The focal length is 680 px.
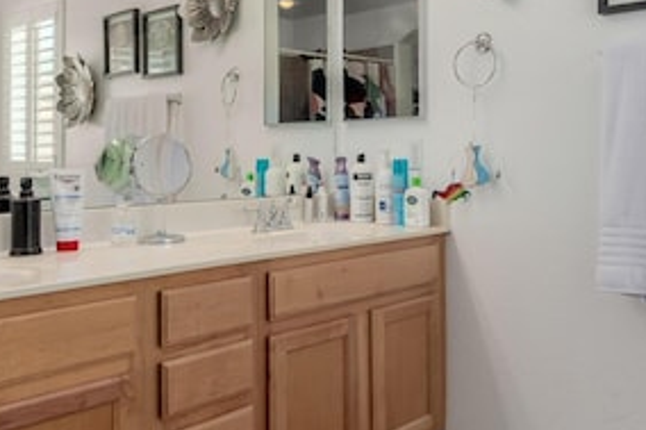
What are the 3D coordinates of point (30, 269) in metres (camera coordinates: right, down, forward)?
(-0.66, 0.12, 1.71)

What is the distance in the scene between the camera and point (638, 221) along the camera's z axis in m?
1.79

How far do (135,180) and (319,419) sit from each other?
93 cm

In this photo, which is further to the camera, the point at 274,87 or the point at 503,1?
the point at 274,87

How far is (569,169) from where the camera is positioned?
2.04 metres

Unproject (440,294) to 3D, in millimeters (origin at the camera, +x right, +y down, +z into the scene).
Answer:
(432, 282, 2425)

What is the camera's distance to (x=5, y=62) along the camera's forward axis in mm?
1944

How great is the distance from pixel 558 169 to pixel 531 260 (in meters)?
0.32

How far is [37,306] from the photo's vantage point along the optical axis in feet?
4.91

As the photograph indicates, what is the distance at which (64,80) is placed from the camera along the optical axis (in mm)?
2042

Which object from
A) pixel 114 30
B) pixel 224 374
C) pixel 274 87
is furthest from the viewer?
pixel 274 87

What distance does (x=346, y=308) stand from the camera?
2.10 m

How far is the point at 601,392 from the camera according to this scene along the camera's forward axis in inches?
80.0

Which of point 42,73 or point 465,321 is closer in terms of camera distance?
point 42,73

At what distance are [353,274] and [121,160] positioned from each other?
31.4 inches

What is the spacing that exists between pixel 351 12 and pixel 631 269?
59.0 inches

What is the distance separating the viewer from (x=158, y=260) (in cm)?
178

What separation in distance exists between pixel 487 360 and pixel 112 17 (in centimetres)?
165

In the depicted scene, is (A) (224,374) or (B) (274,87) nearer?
(A) (224,374)

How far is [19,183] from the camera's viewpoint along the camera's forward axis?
1994 millimetres

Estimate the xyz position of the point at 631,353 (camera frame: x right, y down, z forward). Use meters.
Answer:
(0.93, 0.41, 1.95)

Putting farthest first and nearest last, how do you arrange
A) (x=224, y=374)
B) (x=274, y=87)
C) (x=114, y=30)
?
1. (x=274, y=87)
2. (x=114, y=30)
3. (x=224, y=374)

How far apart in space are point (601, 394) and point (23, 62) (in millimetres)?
1933
